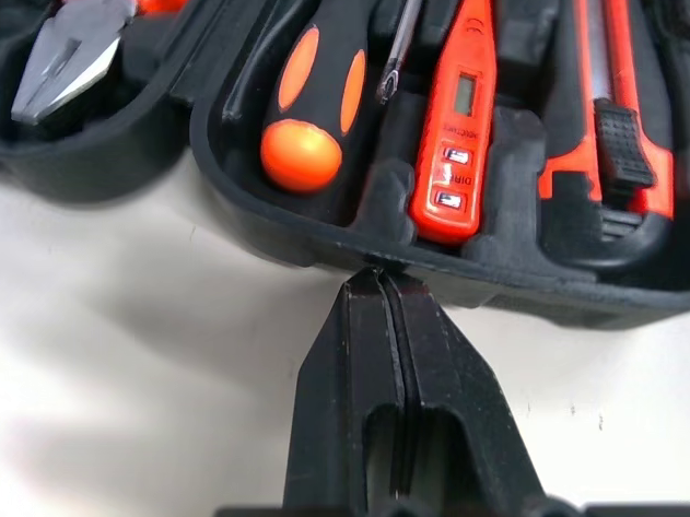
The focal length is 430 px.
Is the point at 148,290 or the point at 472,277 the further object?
the point at 148,290

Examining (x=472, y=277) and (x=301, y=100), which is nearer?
(x=472, y=277)

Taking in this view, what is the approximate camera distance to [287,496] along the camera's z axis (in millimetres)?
51

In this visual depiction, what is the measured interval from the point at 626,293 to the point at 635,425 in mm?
39

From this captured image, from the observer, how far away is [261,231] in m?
0.101

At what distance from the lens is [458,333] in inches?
2.84

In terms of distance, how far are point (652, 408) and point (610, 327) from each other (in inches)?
0.89

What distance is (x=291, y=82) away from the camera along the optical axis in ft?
0.370

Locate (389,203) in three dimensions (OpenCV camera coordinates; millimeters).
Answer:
(11, -13, 104)

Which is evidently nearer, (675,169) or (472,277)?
(472,277)

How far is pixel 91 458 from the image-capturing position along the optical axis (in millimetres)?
95

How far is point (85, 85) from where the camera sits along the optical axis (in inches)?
4.30

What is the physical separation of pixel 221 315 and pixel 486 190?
74 millimetres

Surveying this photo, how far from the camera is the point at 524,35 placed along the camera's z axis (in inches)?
5.22

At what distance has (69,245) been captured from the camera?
115 millimetres

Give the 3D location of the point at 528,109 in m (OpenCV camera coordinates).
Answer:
(0.056, -0.045, 0.132)

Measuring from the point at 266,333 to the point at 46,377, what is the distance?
0.171 ft

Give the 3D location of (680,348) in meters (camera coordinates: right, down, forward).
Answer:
(0.090, 0.024, 0.116)

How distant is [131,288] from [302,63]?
0.242ft

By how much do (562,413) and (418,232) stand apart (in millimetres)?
57

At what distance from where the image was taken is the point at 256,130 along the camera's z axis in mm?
116
